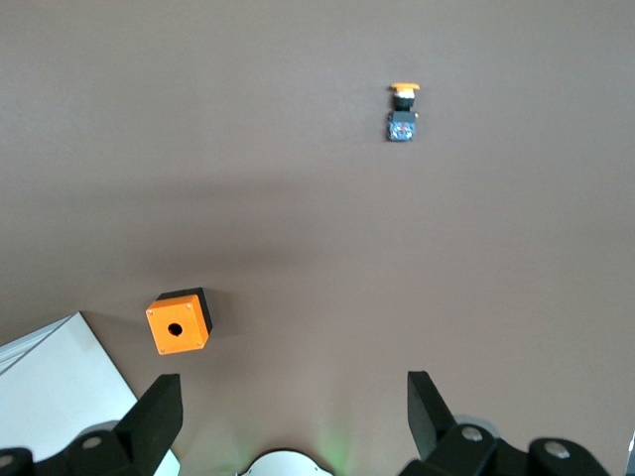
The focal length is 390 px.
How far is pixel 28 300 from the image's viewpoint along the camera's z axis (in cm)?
62.5

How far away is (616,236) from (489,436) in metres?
0.680

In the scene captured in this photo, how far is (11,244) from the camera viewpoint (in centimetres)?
60.0

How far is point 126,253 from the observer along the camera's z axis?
610 mm

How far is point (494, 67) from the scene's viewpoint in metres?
0.548

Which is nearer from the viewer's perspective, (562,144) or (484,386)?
(562,144)

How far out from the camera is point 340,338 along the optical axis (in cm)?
66.0

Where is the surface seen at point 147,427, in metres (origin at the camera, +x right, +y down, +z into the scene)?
(-0.054, 0.059, 0.120)

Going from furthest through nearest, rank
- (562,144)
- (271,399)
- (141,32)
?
1. (271,399)
2. (562,144)
3. (141,32)

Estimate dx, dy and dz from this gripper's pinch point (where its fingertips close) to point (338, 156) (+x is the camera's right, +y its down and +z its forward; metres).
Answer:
(0.039, -0.185, 0.414)

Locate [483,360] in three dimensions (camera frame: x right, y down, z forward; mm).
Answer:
(290, 215, 678)

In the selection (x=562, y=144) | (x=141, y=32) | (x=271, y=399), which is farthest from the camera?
(x=271, y=399)

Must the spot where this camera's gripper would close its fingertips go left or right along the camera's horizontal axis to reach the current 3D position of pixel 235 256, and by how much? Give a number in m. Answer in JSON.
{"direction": "left", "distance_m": 0.124}

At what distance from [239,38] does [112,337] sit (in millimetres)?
521

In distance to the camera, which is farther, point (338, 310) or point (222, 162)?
point (338, 310)

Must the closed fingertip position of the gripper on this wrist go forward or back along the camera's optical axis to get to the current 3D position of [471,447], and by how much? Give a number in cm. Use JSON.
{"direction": "back", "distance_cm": 6.5}

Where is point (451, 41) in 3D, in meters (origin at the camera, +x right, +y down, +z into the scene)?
(0.186, -0.280, 0.537)

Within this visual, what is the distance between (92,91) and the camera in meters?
0.544

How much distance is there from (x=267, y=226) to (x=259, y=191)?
0.056m

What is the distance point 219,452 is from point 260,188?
1.666ft

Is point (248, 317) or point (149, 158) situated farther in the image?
point (248, 317)

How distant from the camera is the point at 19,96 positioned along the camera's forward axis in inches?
21.36

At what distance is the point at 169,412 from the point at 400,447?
2.319ft

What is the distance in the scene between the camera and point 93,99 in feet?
1.794

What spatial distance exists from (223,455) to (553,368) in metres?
0.629

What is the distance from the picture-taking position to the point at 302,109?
0.558 metres

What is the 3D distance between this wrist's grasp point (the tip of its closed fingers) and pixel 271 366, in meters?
0.538
